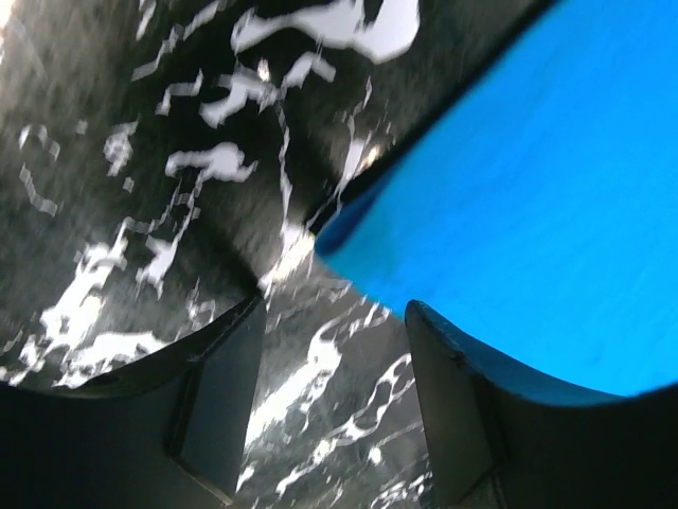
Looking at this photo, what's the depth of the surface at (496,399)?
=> 7.1cm
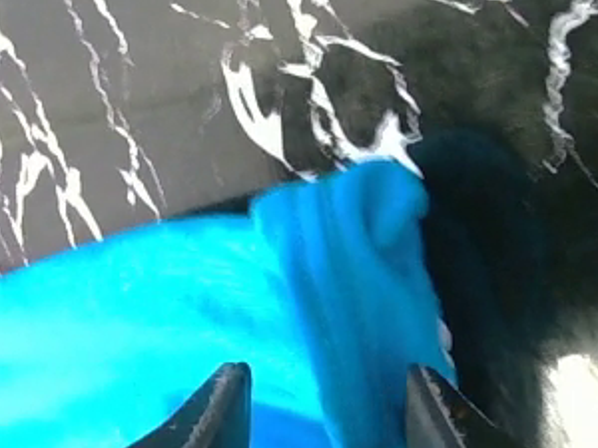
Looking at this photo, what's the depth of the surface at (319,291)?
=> 17.1cm
